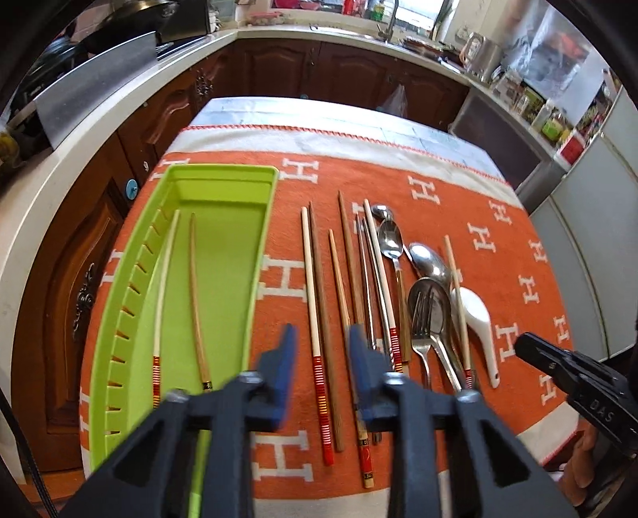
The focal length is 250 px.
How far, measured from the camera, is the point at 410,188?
30.8 centimetres

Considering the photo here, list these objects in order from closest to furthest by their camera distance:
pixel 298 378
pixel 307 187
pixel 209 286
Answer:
pixel 298 378 < pixel 209 286 < pixel 307 187

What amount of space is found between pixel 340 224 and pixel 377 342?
0.127 m

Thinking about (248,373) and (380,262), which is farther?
(380,262)

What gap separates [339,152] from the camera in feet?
1.055

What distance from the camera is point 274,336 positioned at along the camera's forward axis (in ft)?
0.623

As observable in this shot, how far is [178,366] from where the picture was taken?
161 millimetres

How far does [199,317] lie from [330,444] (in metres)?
0.144

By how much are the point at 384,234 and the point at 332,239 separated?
57 millimetres

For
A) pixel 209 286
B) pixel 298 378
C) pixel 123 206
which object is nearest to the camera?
pixel 298 378

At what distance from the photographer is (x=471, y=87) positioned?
2.424ft

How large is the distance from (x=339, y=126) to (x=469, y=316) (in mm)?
353

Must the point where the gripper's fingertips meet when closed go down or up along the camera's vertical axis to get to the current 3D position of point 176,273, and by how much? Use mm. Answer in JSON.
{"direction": "up", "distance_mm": 32}

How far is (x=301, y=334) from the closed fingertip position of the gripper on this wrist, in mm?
68

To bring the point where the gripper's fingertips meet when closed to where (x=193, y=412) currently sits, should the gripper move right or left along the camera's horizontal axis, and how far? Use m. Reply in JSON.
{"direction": "left", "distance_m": 0.039}

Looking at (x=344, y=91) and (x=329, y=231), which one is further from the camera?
(x=344, y=91)

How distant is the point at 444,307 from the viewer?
0.202 m

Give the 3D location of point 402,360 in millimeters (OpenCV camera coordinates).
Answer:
(72, 76, 190)

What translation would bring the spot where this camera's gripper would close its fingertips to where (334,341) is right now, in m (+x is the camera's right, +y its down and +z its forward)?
(0.014, 0.024, 0.066)

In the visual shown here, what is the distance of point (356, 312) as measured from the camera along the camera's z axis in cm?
20.8

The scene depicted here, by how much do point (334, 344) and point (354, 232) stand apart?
0.390 ft

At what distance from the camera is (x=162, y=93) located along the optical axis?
0.326 m

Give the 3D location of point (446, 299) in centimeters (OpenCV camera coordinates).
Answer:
(11.8, 2.6, 20.1)

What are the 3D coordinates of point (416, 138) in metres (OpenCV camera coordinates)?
(0.193, -0.260, 0.402)

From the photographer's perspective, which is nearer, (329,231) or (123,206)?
(329,231)

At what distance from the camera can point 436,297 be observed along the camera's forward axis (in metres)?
0.202

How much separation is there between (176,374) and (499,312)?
34.4cm
